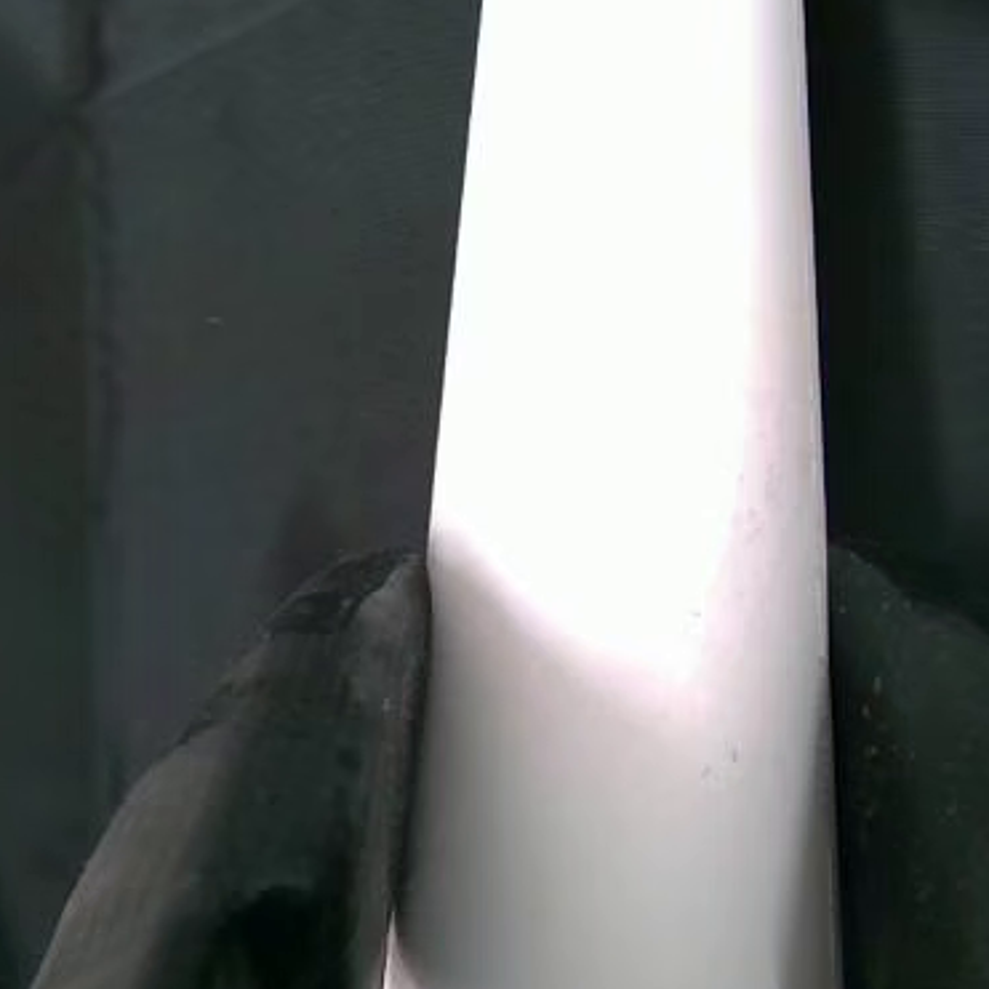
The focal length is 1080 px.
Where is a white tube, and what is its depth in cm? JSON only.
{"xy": [611, 974], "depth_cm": 7.5}
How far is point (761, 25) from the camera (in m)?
0.10
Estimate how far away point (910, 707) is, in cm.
7.1
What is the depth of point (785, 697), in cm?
8.0
